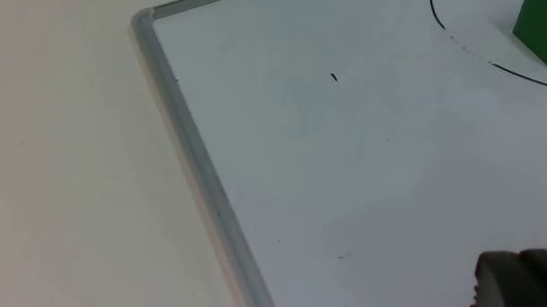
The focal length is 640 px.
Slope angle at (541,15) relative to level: 87 deg
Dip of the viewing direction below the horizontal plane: 52 deg
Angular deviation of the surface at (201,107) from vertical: 89 deg
